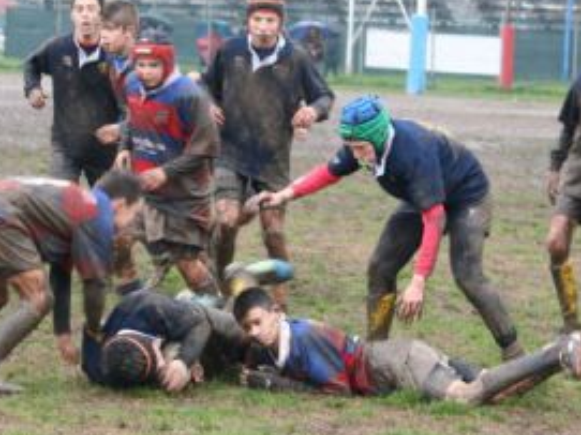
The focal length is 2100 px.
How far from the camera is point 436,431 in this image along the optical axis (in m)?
9.36

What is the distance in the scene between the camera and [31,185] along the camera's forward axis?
9.81 m

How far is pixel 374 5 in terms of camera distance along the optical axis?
5594cm

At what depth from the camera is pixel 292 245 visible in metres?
16.4

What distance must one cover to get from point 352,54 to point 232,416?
48566 millimetres

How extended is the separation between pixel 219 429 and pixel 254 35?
433 centimetres

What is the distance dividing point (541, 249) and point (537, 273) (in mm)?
1492

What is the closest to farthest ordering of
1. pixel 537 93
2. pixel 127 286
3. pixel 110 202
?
pixel 110 202 < pixel 127 286 < pixel 537 93

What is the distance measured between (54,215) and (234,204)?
330 cm

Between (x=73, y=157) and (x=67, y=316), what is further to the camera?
(x=73, y=157)

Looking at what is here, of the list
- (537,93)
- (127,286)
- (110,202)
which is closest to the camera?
(110,202)

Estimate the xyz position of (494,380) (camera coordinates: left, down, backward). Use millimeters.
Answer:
(-959, 768, -9852)

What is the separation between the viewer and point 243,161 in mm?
12983

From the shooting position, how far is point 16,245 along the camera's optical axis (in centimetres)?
972

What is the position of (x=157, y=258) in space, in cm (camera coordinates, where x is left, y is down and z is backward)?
(79, 24, -1256)

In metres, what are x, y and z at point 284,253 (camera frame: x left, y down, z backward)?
(0.04, 0.23, -13.20)

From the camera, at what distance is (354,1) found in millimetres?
58579

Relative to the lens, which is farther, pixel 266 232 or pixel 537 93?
pixel 537 93

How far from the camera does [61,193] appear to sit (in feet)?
31.9

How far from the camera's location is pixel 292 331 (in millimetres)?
10229

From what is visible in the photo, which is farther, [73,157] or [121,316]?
[73,157]

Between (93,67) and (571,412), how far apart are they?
4.48 metres

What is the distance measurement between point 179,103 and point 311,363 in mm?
2205
